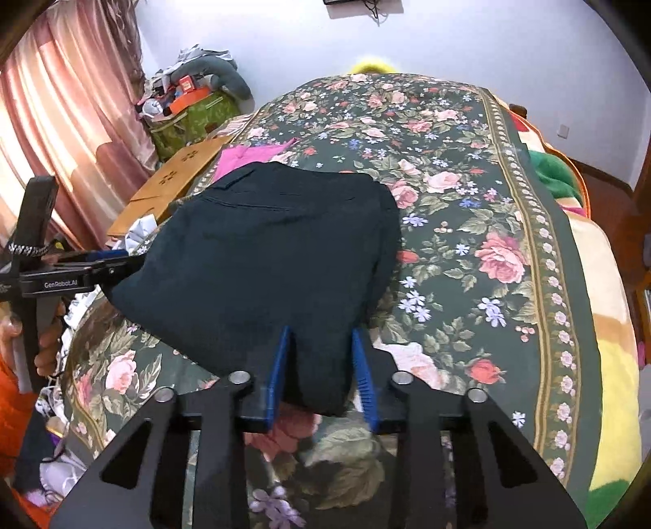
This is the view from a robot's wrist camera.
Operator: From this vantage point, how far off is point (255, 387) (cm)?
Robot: The depth is 7.5 cm.
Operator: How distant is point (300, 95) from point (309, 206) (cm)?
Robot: ~67.5 cm
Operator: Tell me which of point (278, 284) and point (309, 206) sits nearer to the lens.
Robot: Pretty sure it's point (278, 284).
